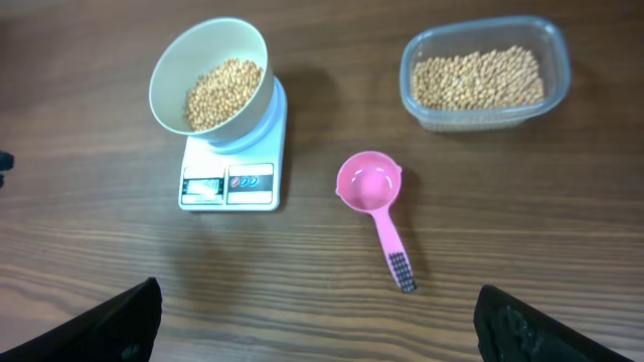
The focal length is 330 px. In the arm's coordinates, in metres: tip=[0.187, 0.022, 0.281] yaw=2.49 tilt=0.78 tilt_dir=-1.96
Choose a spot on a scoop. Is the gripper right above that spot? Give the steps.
Scoop: pixel (367, 190)
Going straight down, the gripper lands at: (383, 292)
Offset right in the picture ≈ -0.013 m
Offset up in the picture ≈ 0.117 m
Picture right, in the arm's axes = (cos(yaw), sin(yaw)) = (cos(2.49), sin(2.49)) = (-0.795, 0.606)
Picture up, in the arm's axes = (-sin(yaw), cos(yaw)) = (-0.606, -0.795)
Move = offset right × picture right + offset up × picture up = -0.013 × (-0.795, 0.606) + 0.117 × (-0.606, -0.795) = (-0.061, -0.101) m
Target = tip + move = (0.187, 0.022) + (-0.061, -0.101) = (0.126, -0.079) m
Distance to move = √((-0.061)² + (-0.101)²) = 0.118 m
Lined up (within 0.02 m)? 0.118 ≥ 0.02, so no
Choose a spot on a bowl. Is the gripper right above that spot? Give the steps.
Bowl: pixel (484, 35)
Going straight down, the gripper lands at: (383, 292)
Offset right in the picture ≈ 0.130 m
Offset up in the picture ≈ 0.275 m
Picture right, in the arm's axes = (cos(yaw), sin(yaw)) = (cos(2.49), sin(2.49)) = (-0.795, 0.606)
Picture up, in the arm's axes = (-sin(yaw), cos(yaw)) = (-0.606, -0.795)
Move = offset right × picture right + offset up × picture up = 0.130 × (-0.795, 0.606) + 0.275 × (-0.606, -0.795) = (-0.270, -0.140) m
Target = tip + move = (0.187, 0.022) + (-0.270, -0.140) = (-0.083, -0.118) m
Distance to move = √((-0.270)² + (-0.140)²) = 0.304 m
Lined up (within 0.02 m)? 0.304 ≥ 0.02, so no
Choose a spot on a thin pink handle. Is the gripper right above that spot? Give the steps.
Thin pink handle: pixel (389, 239)
Going straight down, the gripper lands at: (383, 292)
Offset right in the picture ≈ 0.012 m
Offset up in the picture ≈ 0.054 m
Picture right, in the arm's axes = (cos(yaw), sin(yaw)) = (cos(2.49), sin(2.49)) = (-0.795, 0.606)
Picture up, in the arm's axes = (-sin(yaw), cos(yaw)) = (-0.606, -0.795)
Move = offset right × picture right + offset up × picture up = 0.012 × (-0.795, 0.606) + 0.054 × (-0.606, -0.795) = (-0.042, -0.036) m
Target = tip + move = (0.187, 0.022) + (-0.042, -0.036) = (0.145, -0.014) m
Distance to move = √((-0.042)² + (-0.036)²) = 0.055 m
Lined up (within 0.02 m)? 0.055 ≥ 0.02, so no
